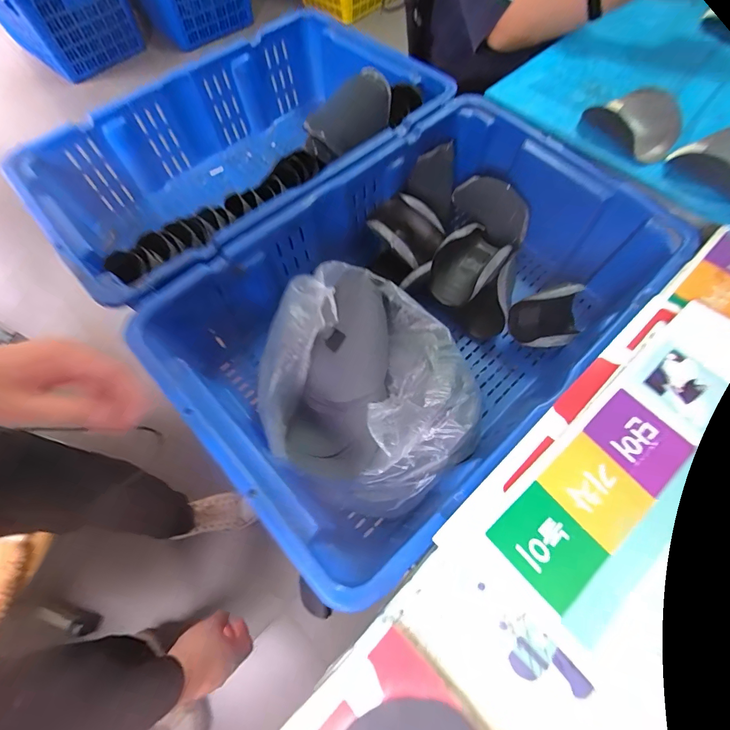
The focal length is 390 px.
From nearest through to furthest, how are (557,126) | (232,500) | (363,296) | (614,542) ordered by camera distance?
(614,542), (363,296), (557,126), (232,500)

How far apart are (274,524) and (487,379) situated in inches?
15.50

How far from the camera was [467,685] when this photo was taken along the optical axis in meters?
0.318

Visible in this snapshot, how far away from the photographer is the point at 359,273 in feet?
1.804

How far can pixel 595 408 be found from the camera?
40.7 centimetres

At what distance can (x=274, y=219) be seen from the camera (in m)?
0.565

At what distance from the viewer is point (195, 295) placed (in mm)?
532

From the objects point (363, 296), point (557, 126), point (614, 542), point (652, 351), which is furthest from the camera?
point (557, 126)

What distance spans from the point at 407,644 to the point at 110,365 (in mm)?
349

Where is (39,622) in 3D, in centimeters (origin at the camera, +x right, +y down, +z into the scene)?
(-79.3, 62.7, 94.8)

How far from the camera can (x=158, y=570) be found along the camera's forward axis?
0.996 metres

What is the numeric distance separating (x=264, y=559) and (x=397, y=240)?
0.878 meters

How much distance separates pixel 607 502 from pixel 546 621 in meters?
0.121

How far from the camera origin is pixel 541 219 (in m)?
0.710

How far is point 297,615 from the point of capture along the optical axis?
3.187 ft

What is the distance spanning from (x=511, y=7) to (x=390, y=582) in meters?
1.043

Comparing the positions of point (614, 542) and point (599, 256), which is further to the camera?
point (599, 256)

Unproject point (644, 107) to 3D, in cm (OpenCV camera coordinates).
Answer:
(44.3, -40.8, 61.7)

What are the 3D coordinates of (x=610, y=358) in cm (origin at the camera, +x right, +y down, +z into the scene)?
(28.4, -0.8, 44.9)

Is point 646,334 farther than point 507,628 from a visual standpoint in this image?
Yes

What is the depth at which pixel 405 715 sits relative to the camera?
0.315 meters

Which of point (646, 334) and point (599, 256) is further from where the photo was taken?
point (599, 256)

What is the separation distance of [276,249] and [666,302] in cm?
51.8
